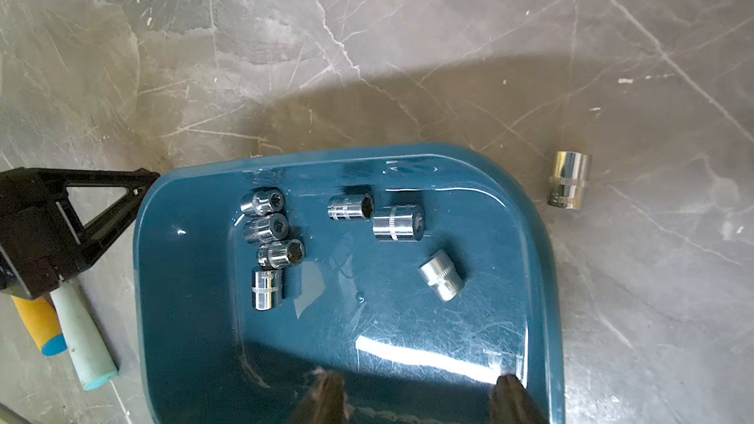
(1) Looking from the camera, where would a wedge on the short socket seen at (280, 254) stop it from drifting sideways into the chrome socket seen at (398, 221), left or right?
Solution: right
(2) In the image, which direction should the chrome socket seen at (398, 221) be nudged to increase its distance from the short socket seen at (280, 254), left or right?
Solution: right
